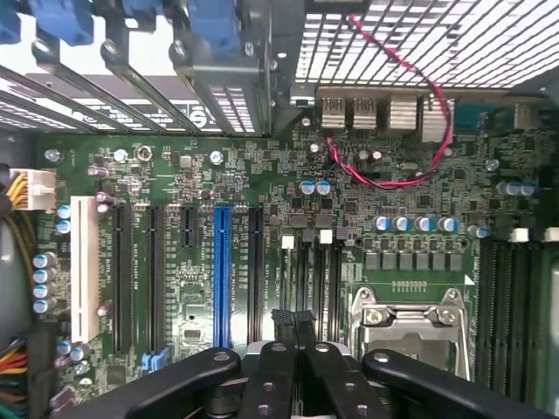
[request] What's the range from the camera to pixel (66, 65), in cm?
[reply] 10.7 cm
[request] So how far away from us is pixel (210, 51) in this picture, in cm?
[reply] 10.0 cm
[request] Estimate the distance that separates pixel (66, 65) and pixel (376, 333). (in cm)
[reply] 20.0 cm
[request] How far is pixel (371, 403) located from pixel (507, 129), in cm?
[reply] 18.7 cm
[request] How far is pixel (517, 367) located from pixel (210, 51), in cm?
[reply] 25.1 cm
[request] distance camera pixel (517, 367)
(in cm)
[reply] 21.4 cm
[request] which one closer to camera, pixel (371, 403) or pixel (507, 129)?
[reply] pixel (371, 403)
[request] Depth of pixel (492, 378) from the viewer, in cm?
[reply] 21.5 cm
